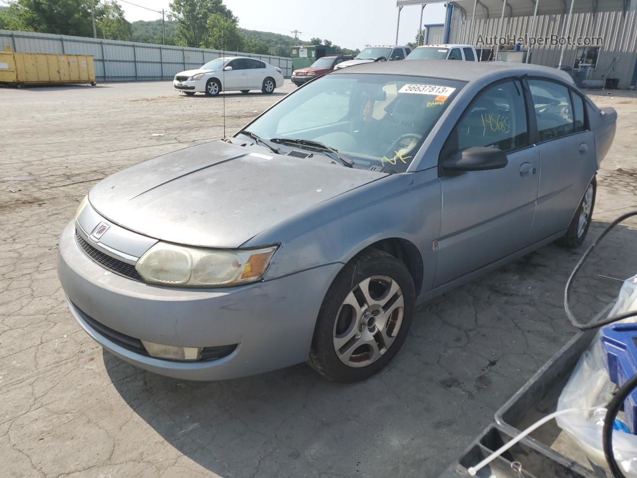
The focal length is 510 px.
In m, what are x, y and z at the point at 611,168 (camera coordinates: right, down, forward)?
(4.62, -1.11, 8.02)

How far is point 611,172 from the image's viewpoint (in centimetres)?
775

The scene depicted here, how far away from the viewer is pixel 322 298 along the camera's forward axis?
7.63 feet

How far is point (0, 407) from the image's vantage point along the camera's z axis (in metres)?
2.47

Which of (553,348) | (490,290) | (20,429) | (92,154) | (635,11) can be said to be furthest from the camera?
(635,11)

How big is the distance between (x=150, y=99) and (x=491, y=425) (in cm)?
1827

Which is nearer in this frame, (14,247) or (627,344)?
(627,344)

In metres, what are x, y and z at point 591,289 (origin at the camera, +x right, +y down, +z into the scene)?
(2.06, 0.38, 3.85)

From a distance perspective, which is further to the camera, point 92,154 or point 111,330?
point 92,154

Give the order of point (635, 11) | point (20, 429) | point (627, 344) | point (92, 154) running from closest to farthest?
1. point (627, 344)
2. point (20, 429)
3. point (92, 154)
4. point (635, 11)

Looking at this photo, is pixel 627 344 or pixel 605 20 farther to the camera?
pixel 605 20

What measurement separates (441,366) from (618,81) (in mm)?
28143

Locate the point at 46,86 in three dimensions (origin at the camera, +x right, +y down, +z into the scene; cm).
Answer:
(-1305, -732, 2441)

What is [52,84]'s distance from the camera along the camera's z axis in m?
24.8

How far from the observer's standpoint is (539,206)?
145 inches

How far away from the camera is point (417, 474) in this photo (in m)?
2.12

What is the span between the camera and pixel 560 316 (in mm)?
3447

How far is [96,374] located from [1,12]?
82235mm

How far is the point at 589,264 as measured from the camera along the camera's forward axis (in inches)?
169

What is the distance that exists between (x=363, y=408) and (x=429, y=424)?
324 mm

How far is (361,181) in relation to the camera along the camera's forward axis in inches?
105

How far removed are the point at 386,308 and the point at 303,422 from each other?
71 cm

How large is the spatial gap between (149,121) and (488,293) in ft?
34.9
